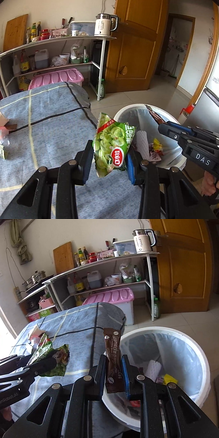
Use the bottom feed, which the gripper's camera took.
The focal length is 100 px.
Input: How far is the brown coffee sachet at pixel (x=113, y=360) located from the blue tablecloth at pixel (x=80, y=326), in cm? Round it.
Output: About 26cm.
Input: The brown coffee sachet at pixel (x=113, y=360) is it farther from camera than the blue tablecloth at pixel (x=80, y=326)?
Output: No.
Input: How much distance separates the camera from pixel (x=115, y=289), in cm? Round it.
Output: About 122cm.
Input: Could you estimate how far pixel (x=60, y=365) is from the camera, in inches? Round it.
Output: About 5in.
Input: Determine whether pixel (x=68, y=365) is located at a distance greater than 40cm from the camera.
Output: No.
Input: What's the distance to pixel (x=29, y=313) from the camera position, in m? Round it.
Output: About 1.20m.
